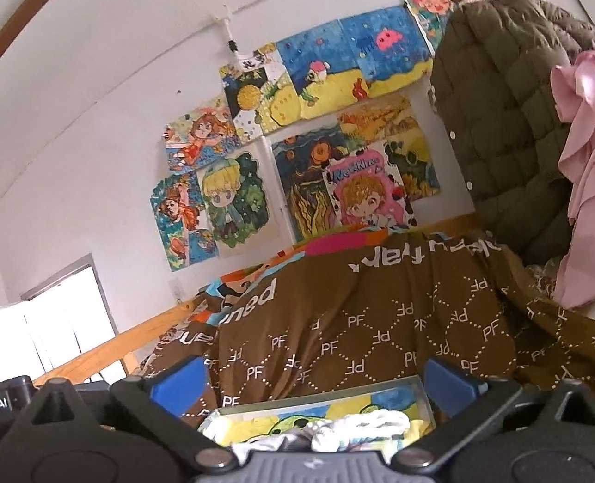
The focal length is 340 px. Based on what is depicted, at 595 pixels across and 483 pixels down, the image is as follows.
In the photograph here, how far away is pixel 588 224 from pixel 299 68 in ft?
3.611

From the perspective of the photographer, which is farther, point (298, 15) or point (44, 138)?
point (44, 138)

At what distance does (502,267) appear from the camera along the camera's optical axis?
1.947 feet

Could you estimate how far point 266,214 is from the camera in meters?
1.250

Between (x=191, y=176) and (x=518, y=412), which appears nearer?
(x=518, y=412)

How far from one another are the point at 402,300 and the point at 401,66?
0.868m

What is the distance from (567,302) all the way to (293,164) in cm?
98.5

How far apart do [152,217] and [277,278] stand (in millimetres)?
834

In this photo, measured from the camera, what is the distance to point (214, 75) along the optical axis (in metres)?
1.259

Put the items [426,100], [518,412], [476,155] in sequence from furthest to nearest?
[426,100] > [476,155] > [518,412]

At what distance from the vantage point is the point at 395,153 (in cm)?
111.0

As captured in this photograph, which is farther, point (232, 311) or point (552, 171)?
point (232, 311)

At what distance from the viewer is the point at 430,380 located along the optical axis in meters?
0.113

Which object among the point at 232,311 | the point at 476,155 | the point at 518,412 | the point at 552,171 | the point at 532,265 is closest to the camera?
the point at 518,412

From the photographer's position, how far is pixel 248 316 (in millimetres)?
776

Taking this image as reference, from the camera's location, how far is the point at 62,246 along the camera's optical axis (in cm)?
159.3

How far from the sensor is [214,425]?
1.655 ft

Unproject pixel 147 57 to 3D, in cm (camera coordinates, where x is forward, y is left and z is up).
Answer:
(134.1, 71.2, 88.3)

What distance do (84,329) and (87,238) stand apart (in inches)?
20.82

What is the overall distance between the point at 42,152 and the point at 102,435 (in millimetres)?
2235

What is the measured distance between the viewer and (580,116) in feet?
1.270

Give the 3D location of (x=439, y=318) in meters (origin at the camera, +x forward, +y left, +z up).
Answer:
(0.543, -0.244, -0.130)

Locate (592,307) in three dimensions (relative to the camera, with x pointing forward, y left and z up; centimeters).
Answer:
(33.5, -40.5, -7.9)
